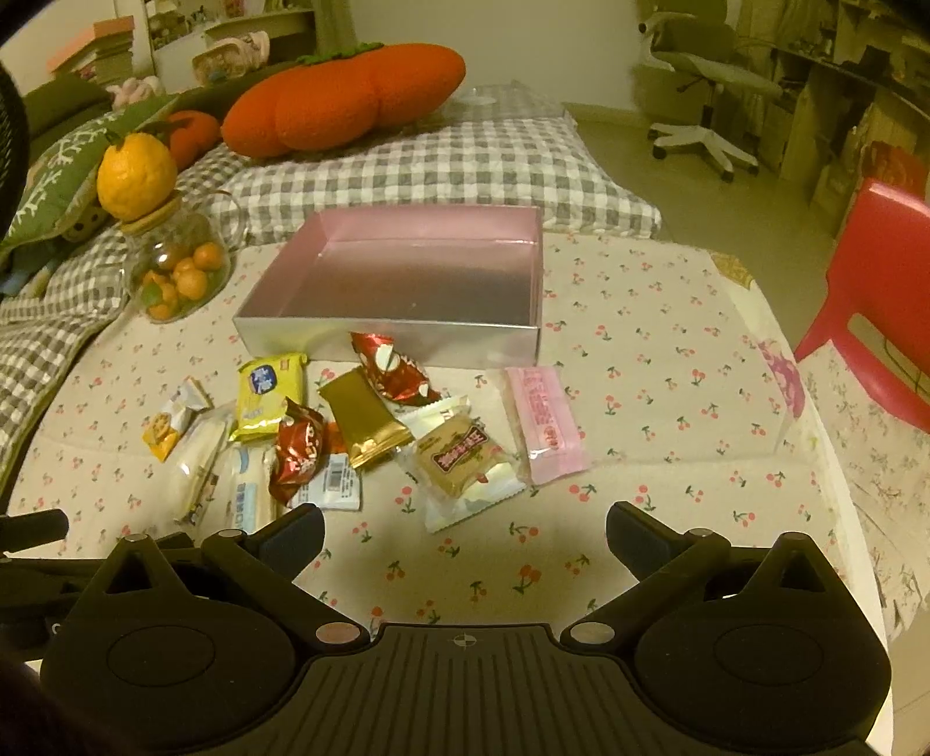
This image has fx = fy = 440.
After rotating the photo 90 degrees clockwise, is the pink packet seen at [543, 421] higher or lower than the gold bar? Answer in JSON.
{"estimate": "lower"}
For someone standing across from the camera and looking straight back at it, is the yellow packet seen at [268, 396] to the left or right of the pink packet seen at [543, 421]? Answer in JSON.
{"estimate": "right"}
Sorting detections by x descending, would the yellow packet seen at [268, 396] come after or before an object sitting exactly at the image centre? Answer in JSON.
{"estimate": "after"}
